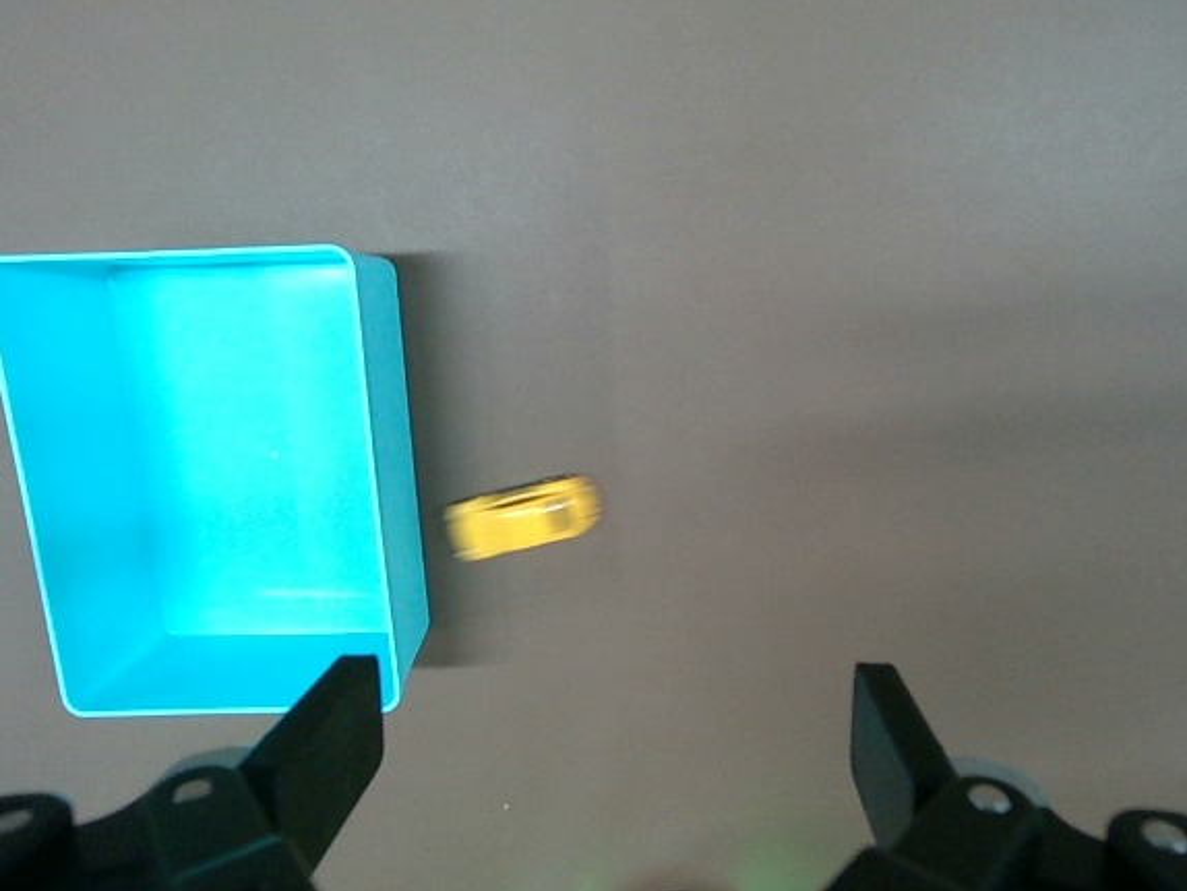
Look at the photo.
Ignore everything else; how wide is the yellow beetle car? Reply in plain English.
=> That'd be about 4.8 cm.
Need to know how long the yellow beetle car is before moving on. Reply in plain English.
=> close to 11.9 cm
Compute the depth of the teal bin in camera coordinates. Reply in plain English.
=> 61.9 cm or so.
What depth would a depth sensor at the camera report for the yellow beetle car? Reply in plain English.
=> It's roughly 61.9 cm from the lens.
